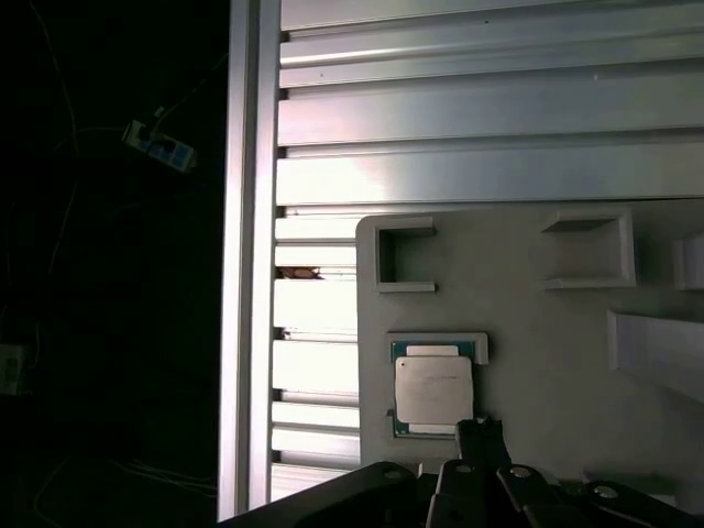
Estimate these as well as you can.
The range from the camera to the surface at (627, 436) is 23.2cm.
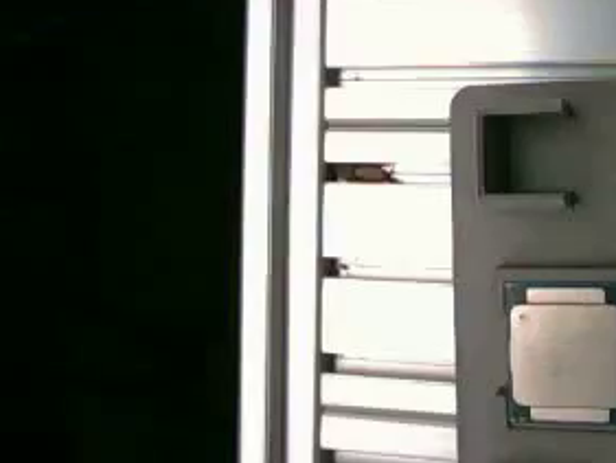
The range from the camera to the surface at (435, 459) is 35.7cm.
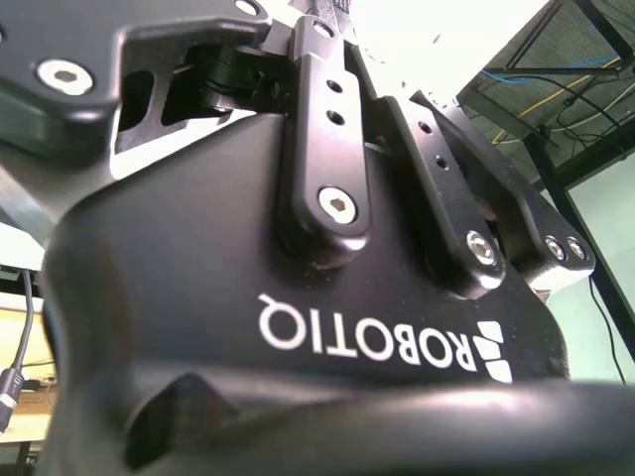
The range from the camera to the surface at (387, 135) is 11.4cm.
